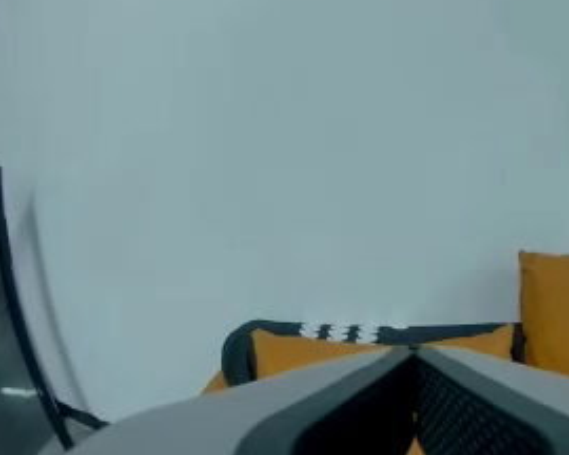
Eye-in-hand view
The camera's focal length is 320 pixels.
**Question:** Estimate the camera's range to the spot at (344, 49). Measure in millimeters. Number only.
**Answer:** 633

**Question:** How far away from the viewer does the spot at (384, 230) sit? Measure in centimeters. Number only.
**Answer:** 68.7

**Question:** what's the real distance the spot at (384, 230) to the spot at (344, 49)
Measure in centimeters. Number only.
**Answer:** 41.4

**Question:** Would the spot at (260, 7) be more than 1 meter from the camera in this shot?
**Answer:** no

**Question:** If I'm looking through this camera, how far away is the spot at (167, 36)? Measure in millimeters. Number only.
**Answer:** 774

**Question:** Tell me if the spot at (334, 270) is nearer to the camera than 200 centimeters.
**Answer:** yes

